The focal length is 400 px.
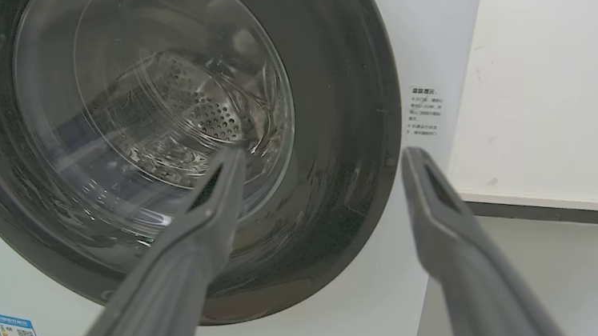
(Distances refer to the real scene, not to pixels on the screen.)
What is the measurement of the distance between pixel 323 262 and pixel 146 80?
0.928 feet

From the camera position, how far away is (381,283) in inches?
18.27

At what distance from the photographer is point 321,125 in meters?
0.357

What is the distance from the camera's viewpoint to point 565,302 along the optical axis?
2.676 ft

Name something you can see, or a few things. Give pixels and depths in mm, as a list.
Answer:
- white wall panel (567,14): 798 mm

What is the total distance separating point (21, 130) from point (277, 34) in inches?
12.64

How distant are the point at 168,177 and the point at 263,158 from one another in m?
0.142

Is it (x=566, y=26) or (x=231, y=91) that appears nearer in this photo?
(x=231, y=91)

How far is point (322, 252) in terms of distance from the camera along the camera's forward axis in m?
0.402

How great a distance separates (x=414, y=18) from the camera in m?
0.334

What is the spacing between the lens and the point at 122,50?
0.436 metres

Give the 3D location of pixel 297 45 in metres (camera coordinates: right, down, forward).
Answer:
(-0.002, -0.105, 0.331)

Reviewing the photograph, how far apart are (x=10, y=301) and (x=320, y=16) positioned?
0.603 meters

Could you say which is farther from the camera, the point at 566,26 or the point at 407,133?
the point at 566,26

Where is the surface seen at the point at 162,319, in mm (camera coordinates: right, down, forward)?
(-25, 27, 75)

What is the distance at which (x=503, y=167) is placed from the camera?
3.233 feet

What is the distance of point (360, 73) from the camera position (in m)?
0.318

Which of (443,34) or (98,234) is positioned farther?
(98,234)
